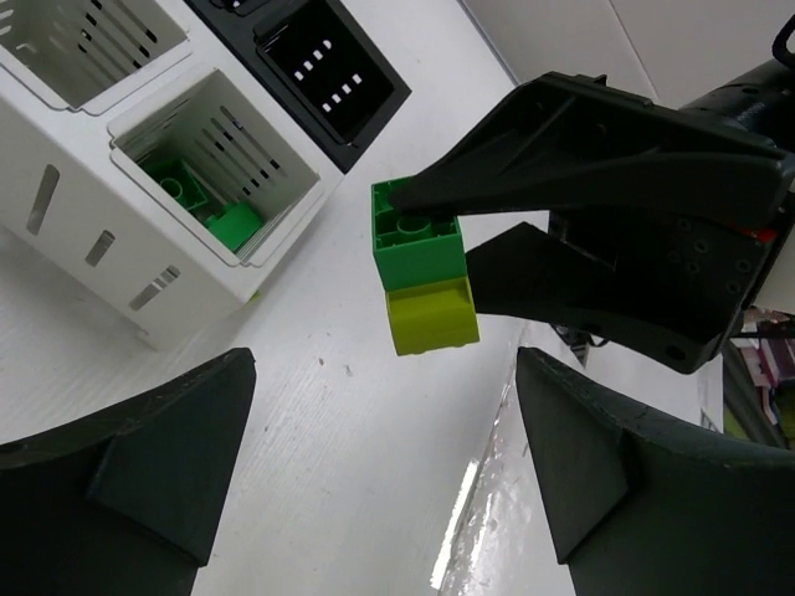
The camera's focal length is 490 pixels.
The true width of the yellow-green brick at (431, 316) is 3 centimetres.
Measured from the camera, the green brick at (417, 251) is 17 centimetres away.
